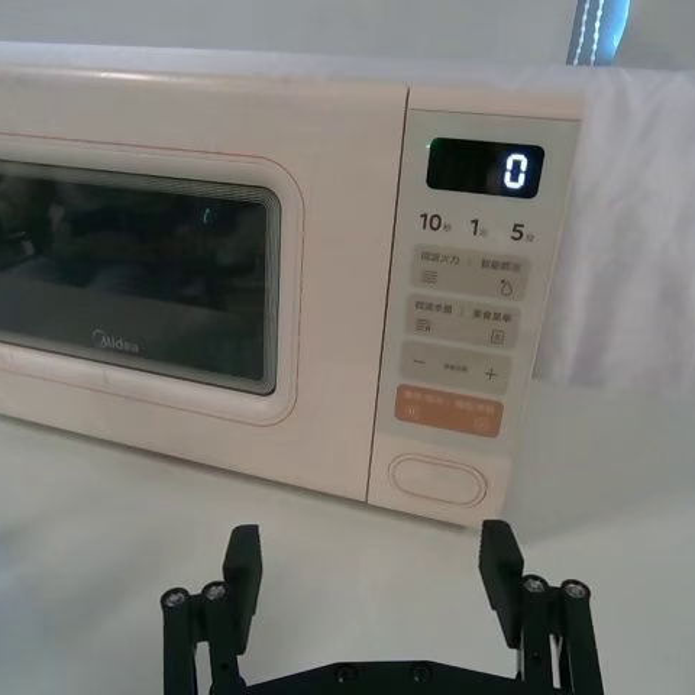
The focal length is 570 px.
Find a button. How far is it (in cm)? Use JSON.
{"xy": [423, 477], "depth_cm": 33.7}
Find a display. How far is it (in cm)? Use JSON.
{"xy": [504, 170], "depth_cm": 26.7}
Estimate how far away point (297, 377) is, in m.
0.339
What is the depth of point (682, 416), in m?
0.534
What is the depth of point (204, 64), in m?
0.292
